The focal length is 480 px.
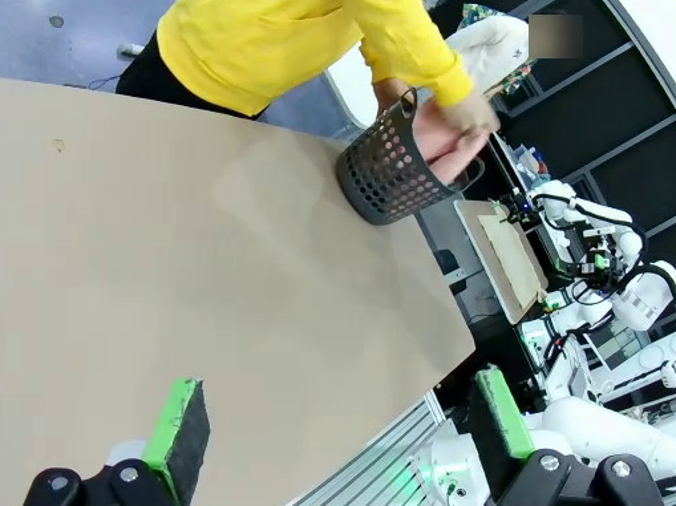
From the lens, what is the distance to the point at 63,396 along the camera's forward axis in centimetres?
38.8

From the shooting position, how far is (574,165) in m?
4.092

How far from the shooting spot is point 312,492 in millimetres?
754

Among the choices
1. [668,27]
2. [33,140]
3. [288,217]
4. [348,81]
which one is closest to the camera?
[33,140]

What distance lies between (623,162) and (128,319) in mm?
4422

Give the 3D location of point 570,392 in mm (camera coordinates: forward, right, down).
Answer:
(2138, 1152, 692)

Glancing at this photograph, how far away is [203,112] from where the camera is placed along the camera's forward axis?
0.752 m

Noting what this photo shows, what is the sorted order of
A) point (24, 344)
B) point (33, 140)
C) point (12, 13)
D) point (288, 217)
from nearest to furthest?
1. point (24, 344)
2. point (33, 140)
3. point (288, 217)
4. point (12, 13)

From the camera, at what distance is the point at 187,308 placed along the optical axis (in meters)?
0.556

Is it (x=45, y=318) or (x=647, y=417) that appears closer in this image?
(x=45, y=318)

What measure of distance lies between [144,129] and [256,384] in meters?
0.382

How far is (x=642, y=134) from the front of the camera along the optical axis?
3.624m

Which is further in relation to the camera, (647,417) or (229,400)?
(647,417)

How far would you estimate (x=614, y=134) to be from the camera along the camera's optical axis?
3.809m

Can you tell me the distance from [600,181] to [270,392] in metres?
4.257

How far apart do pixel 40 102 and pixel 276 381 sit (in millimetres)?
472

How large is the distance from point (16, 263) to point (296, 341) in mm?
398

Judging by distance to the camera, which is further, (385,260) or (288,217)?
(385,260)

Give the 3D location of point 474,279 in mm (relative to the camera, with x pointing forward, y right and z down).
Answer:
(2618, 763, 148)

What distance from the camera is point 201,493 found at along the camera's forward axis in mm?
451

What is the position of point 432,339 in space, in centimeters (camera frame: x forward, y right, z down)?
(102.1, 20.4, 18.7)

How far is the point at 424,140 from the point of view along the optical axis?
2.911 feet

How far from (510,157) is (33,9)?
3.806 metres
